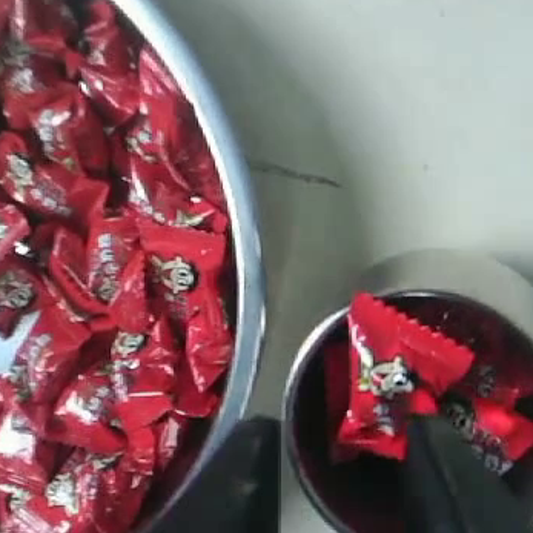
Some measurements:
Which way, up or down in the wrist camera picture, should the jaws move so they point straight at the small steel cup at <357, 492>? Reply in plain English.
Go down.
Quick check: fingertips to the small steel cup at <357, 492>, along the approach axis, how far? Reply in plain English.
Approximately 2.2 inches.
